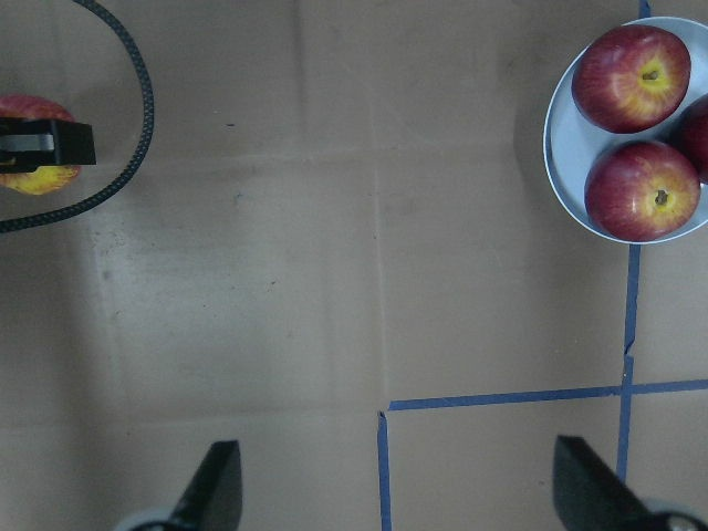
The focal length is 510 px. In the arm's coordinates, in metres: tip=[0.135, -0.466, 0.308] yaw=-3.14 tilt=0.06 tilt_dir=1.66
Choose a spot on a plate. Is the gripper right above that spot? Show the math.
Plate: pixel (573, 143)
Spot straight below the gripper: (369, 279)
Gap right in the image ≈ 0.175 m
Gap up in the image ≈ 0.118 m
Image right, in the arm's axes = (cos(yaw), sin(yaw)) = (cos(-3.14), sin(-3.14)) = (-1.000, -0.002)
Image up, in the arm's axes = (-sin(yaw), cos(yaw)) = (0.002, -1.000)
Move = gap right * image right + gap up * image up = 0.175 * (-1.000, -0.002) + 0.118 * (0.002, -1.000) = (-0.175, -0.118) m
Target = tip + move = (0.135, -0.466) + (-0.175, -0.118) = (-0.040, -0.584) m
Distance to move = sqrt((-0.175)^2 + (-0.118)^2) = 0.211 m
Lined up (within 0.02 m)? 0.211 >= 0.02, so no
